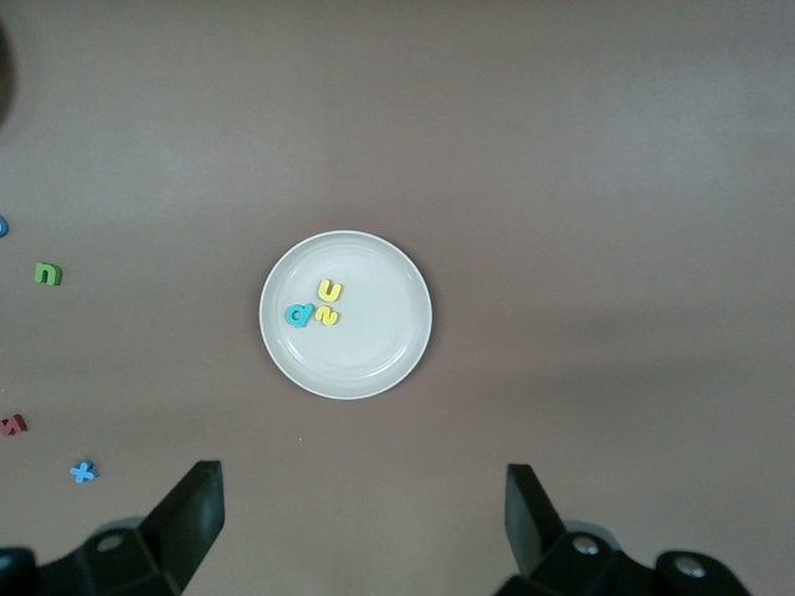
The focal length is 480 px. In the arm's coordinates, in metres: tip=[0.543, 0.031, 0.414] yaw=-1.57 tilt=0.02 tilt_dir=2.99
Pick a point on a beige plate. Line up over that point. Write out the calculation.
Beige plate: at (374, 368)
Spot straight below the gripper: (389, 303)
Offset right in the picture ≈ -0.019 m
Offset up in the picture ≈ -0.078 m
Picture right, in the arm's axes = (cos(yaw), sin(yaw)) = (cos(-1.57), sin(-1.57)) = (0.001, -1.000)
Picture up, in the arm's axes = (-sin(yaw), cos(yaw)) = (1.000, 0.001)
Move = offset right × picture right + offset up × picture up = -0.019 × (0.001, -1.000) + (-0.078) × (1.000, 0.001) = (-0.078, 0.019) m
New position = tip + move = (0.543, 0.031) + (-0.078, 0.019) = (0.465, 0.050) m
Distance to move = √((-0.078)² + 0.019²) = 0.080 m
Lined up to begin with (within 0.02 m)? 0.080 ≥ 0.02, so no
